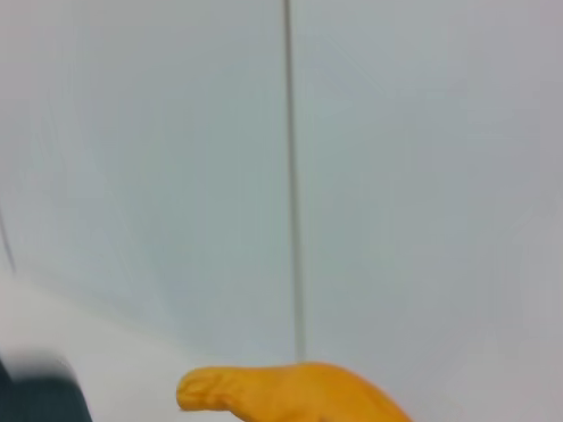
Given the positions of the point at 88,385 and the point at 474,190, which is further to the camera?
the point at 88,385

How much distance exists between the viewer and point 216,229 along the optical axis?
0.532 m

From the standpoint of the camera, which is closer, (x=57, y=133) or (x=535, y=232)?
(x=535, y=232)

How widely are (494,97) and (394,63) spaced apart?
0.193 ft

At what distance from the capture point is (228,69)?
462mm

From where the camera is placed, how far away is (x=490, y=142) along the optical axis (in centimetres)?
38.1

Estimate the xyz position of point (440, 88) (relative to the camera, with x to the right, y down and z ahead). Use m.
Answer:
(0.087, -0.067, 0.385)

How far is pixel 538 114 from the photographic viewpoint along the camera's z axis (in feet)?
1.187

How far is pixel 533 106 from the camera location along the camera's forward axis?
362 mm

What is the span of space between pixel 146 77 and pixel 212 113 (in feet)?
0.206

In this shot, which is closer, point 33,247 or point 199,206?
point 199,206

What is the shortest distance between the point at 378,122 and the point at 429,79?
0.138 ft

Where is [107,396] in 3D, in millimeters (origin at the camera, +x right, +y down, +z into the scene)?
(-145, 155, 568)

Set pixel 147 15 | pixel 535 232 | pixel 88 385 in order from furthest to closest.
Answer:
pixel 88 385, pixel 147 15, pixel 535 232

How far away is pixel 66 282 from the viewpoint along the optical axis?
27.22 inches

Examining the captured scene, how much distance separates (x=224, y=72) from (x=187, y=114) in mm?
52

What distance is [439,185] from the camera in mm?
409

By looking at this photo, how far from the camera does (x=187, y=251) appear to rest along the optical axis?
564 millimetres

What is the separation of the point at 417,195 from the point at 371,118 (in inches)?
2.12

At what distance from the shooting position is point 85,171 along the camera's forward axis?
0.596 metres

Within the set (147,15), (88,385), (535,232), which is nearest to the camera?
(535,232)

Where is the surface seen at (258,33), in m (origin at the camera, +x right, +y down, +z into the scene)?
(-0.014, -0.112, 0.437)

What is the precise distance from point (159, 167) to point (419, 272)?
0.221m
